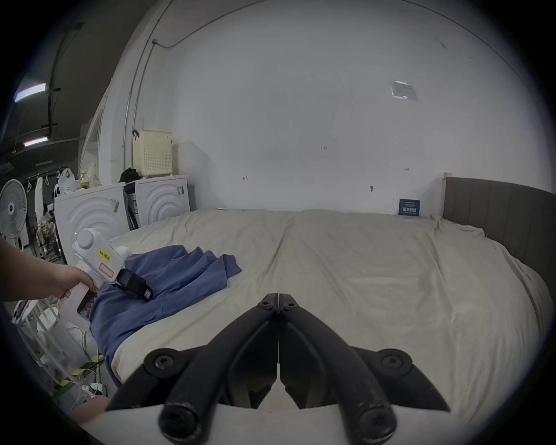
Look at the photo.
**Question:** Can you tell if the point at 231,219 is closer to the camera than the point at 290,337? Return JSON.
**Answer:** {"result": false}

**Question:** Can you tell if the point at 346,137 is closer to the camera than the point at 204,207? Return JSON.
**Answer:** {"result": true}

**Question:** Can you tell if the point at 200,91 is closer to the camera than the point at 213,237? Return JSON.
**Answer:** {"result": false}

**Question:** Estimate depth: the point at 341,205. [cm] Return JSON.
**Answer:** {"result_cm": 111}

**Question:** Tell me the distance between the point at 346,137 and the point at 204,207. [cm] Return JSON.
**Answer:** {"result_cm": 141}

